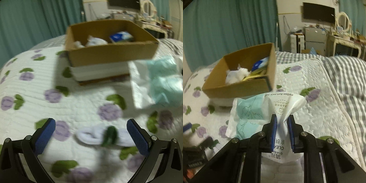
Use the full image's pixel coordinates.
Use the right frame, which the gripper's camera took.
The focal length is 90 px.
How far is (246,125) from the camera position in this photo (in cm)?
13.8

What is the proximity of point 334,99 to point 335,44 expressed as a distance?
5.702ft

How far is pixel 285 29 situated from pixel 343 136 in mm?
2117

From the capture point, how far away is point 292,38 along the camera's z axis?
4.459 ft

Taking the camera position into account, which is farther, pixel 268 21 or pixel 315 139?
pixel 268 21

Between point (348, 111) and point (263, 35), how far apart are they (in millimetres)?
2252

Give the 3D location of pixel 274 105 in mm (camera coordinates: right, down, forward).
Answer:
(0, 20, 122)

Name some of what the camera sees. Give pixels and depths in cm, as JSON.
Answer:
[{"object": "face towel pack", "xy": [260, 112], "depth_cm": 13.5}]

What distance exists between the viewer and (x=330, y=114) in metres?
0.136

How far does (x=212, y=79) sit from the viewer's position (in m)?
0.246

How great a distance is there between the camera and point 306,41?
1.374 meters

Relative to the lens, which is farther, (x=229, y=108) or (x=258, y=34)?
(x=258, y=34)

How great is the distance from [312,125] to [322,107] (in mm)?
49

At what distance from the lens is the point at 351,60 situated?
0.643 ft

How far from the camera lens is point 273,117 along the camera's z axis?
0.104m

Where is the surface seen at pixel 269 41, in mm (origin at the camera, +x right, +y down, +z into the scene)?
(-137, -1236, 1908)

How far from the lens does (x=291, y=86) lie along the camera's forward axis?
27.0 centimetres

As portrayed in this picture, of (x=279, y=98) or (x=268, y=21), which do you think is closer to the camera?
(x=279, y=98)
